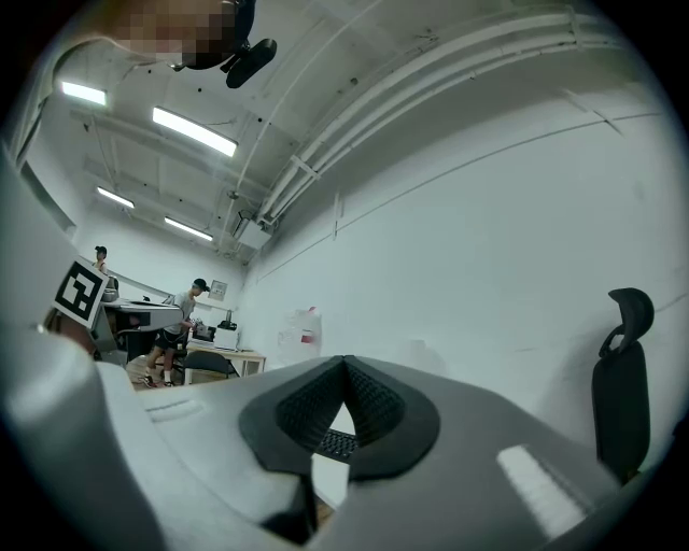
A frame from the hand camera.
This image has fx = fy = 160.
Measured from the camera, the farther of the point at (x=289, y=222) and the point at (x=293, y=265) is the point at (x=289, y=222).
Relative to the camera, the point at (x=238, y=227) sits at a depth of 2.91 m.
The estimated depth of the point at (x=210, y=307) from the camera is 4.00 m.
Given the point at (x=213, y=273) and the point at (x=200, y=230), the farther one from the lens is the point at (x=213, y=273).
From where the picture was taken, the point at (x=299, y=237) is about 2.39 m away.
